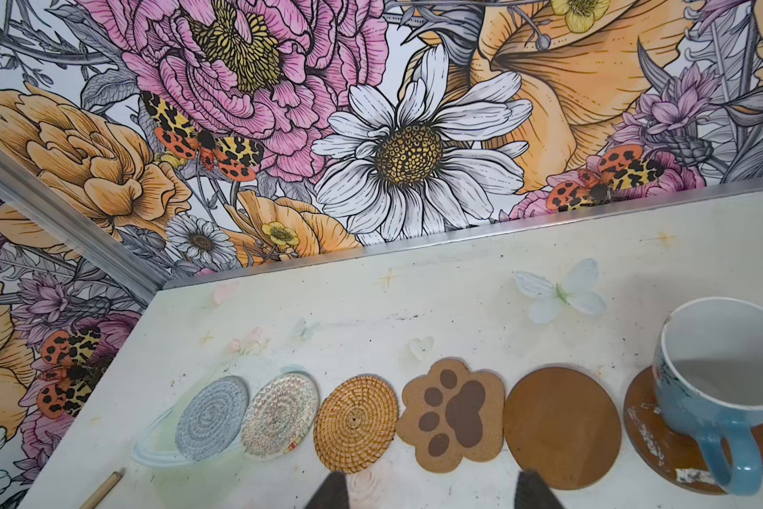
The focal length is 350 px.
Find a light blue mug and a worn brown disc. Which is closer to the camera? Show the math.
Light blue mug: pixel (729, 356), depth: about 29.0 cm
Worn brown disc: pixel (561, 415), depth: about 34.9 cm
Compare the depths: 29.0 < 34.9
Answer: light blue mug
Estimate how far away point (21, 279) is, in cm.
58.2
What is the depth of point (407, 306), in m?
0.505
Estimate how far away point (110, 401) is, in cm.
57.6
